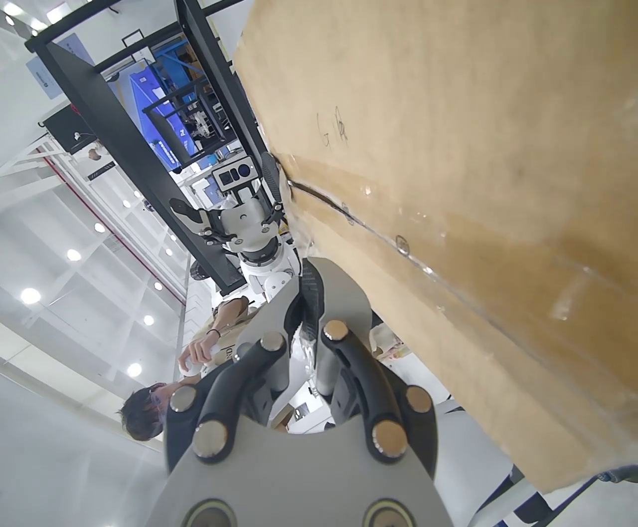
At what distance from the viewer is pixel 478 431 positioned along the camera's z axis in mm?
494

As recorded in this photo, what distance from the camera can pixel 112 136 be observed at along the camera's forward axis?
572 millimetres

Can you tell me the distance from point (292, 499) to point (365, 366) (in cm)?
3.6

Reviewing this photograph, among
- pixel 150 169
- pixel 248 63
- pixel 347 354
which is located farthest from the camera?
pixel 150 169

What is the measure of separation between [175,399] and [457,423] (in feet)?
2.086

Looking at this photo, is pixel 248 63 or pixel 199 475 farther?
pixel 248 63

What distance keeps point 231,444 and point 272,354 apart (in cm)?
2.7

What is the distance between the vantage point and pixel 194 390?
2.96 inches

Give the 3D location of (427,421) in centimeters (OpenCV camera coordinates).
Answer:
(3.3, 4.4, 6.8)

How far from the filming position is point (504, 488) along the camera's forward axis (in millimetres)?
449

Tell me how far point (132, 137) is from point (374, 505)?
96.9 cm

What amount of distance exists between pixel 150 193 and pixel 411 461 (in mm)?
765

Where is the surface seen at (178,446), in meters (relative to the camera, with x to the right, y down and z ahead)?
(-0.035, 0.047, 0.063)

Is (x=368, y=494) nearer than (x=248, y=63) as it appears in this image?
Yes

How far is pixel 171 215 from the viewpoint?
67.0 centimetres

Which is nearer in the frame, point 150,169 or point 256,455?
point 256,455

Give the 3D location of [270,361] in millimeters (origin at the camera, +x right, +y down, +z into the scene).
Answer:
(-14, 31, 80)

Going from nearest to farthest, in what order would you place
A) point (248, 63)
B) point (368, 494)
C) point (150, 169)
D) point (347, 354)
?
point (368, 494) → point (347, 354) → point (248, 63) → point (150, 169)

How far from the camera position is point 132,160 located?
2.017 feet

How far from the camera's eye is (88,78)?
22.55 inches

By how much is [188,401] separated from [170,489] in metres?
0.021

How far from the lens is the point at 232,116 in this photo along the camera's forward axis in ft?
2.765

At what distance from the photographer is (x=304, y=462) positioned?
0.194ft
